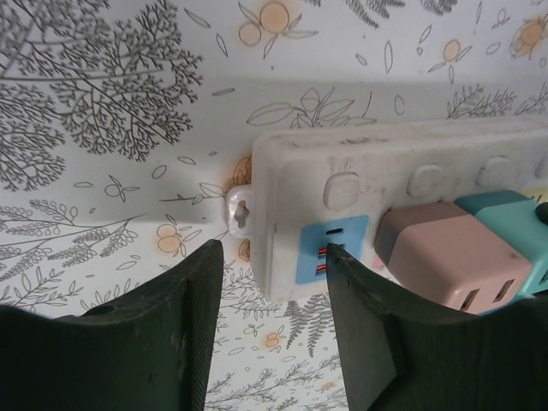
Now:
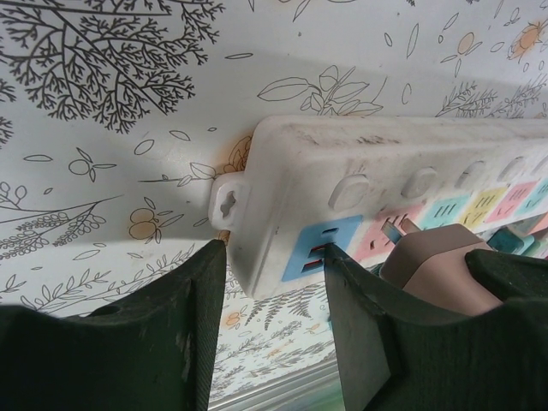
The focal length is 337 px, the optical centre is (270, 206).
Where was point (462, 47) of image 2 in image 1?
[449, 54]
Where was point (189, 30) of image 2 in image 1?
[179, 78]
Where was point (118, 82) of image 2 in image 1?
[132, 123]
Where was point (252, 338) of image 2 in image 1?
[298, 365]
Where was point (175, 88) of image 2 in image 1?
[176, 123]
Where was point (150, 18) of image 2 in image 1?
[149, 74]
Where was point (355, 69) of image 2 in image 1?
[335, 89]
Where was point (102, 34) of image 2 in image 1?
[117, 91]
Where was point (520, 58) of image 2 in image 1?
[530, 55]
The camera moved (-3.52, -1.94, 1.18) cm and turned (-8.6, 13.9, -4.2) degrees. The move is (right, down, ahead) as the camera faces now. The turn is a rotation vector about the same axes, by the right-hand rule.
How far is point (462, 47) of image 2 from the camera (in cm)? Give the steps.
Match in image 1: (449, 54)
Lens distortion: small
Corrected for the turn = (449, 54) rotated by (8.6, -13.9, 4.2) degrees = (375, 18)
Disparity in x = 375 - 462 = -87 px
Pixels from centre = 375 - 270 = 105 px
Depth = (focal length * move right - pixels from centre * move ahead) / disparity = (337 * (-3.52) - 105 * 1.18) / (-87) = (-1186.24 - 123.9) / (-87) = -1310.14 / (-87) = 15.1 cm
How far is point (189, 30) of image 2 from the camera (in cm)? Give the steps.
Match in image 1: (179, 78)
Lens distortion: small
Corrected for the turn = (179, 78) rotated by (8.6, -13.9, 4.2) degrees = (85, -13)
Disparity in x = 85 - 189 = -104 px
Pixels from centre = 85 - 270 = -185 px
Depth = (focal length * move right - pixels from centre * move ahead) / disparity = (337 * (-3.52) - (-185) * 1.18) / (-104) = (-1186.24 - (-218.3)) / (-104) = -967.94 / (-104) = 9.3 cm
